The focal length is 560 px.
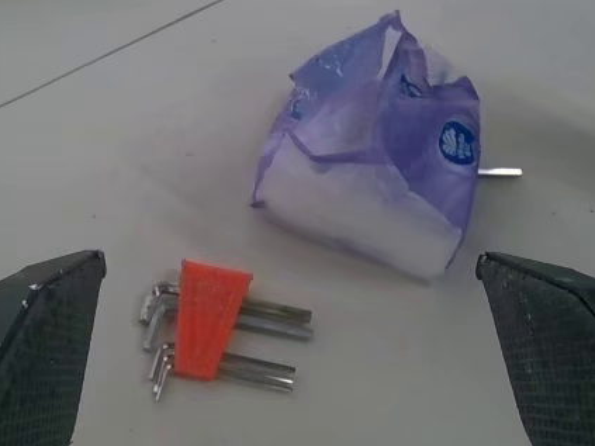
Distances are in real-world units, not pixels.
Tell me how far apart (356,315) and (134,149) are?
0.444ft

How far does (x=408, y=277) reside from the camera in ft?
0.843

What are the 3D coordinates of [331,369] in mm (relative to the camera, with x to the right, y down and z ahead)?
(13, 56, 211)

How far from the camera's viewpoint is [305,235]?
0.843ft

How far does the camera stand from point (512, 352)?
0.096 metres

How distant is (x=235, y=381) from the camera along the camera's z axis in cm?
19.7

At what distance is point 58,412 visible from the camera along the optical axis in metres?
0.074

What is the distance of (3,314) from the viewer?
0.067 m

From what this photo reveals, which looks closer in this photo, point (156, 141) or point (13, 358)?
point (13, 358)

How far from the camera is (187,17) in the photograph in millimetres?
373

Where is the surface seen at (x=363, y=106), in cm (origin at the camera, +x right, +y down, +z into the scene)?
(2.9, -5.2, 24.9)

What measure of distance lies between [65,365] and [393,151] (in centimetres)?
19.1

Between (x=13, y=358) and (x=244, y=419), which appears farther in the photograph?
(x=244, y=419)

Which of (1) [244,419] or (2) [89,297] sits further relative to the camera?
(1) [244,419]

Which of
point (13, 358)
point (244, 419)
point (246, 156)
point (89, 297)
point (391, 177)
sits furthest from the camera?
point (246, 156)

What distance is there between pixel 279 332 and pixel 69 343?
0.465 feet

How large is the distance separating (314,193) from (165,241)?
0.067 metres

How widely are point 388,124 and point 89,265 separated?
0.608ft

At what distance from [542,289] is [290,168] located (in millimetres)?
157

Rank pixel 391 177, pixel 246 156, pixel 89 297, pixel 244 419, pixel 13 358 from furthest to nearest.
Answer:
1. pixel 246 156
2. pixel 391 177
3. pixel 244 419
4. pixel 89 297
5. pixel 13 358

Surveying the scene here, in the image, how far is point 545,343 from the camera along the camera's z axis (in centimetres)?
8.6

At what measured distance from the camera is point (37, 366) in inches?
2.67

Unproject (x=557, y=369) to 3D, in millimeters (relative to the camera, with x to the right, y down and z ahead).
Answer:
(37, 21, 82)
